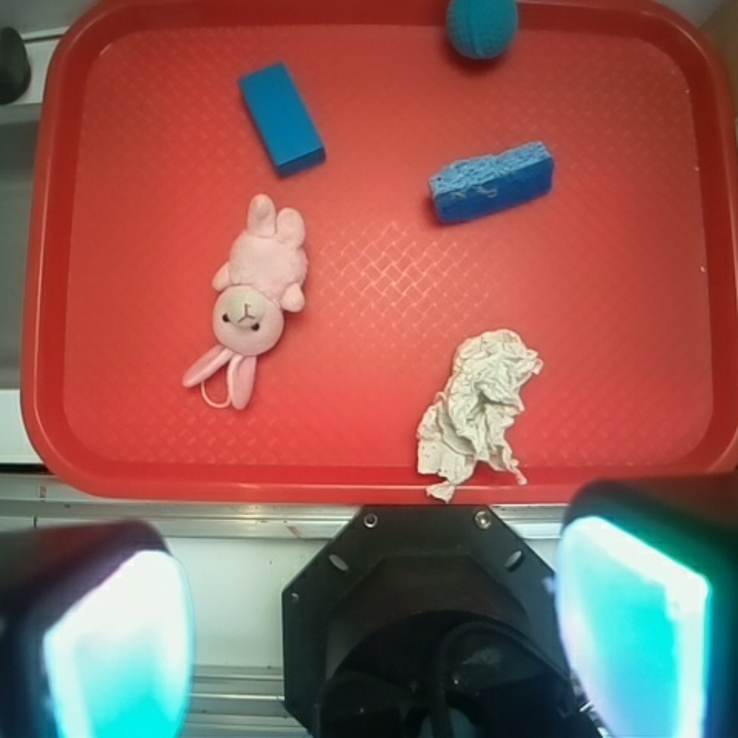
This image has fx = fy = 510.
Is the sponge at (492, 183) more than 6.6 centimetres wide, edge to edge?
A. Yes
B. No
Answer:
B. No
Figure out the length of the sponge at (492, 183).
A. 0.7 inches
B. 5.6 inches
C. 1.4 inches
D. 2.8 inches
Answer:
D. 2.8 inches
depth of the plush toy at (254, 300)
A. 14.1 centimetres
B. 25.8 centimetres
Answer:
B. 25.8 centimetres
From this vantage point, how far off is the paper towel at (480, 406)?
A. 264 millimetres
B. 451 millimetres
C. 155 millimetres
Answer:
A. 264 millimetres
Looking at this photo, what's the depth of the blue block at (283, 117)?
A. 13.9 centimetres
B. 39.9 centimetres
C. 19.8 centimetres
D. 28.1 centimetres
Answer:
D. 28.1 centimetres
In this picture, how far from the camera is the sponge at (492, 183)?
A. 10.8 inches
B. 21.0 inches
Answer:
A. 10.8 inches
